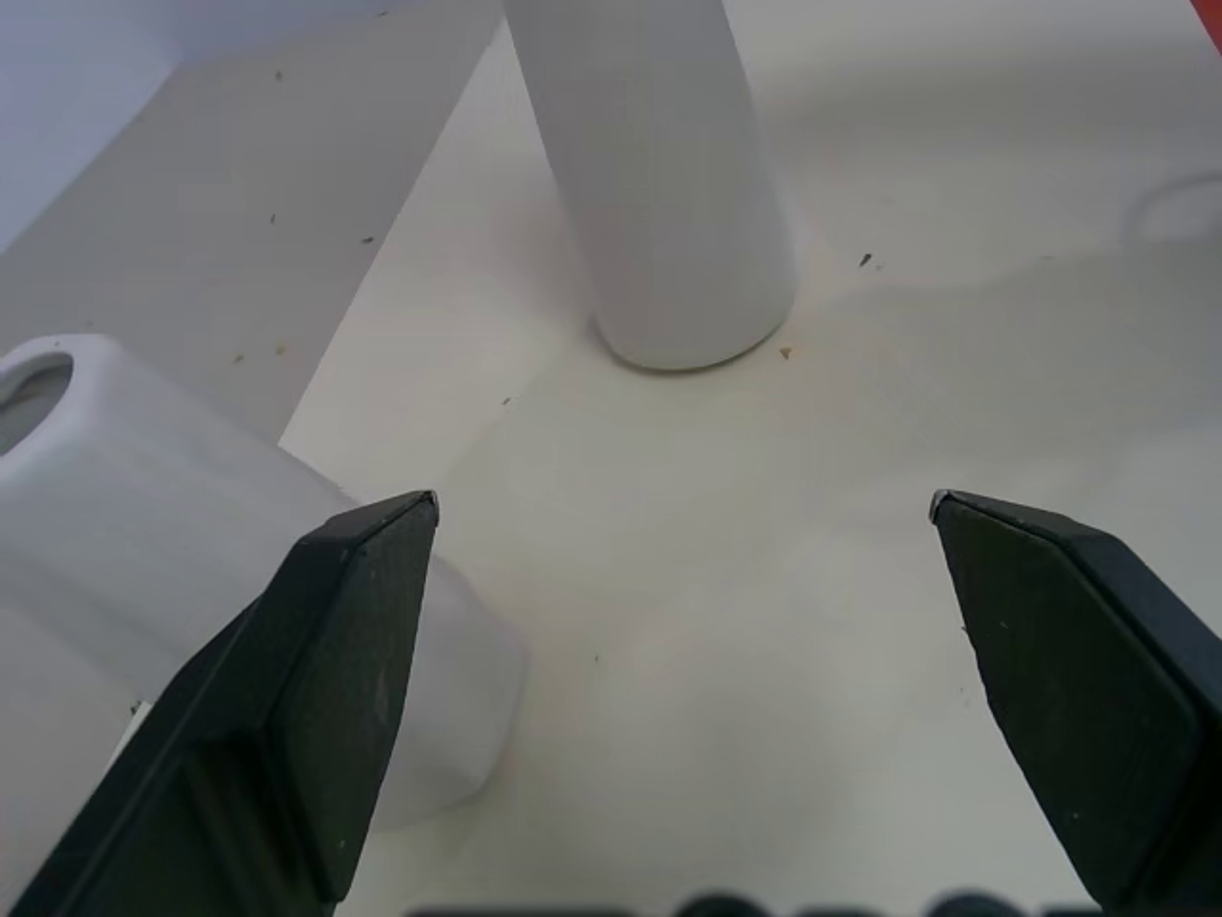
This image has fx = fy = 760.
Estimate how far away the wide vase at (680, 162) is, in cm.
24.5
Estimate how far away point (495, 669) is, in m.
0.215
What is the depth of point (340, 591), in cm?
7.2
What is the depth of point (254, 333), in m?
0.406
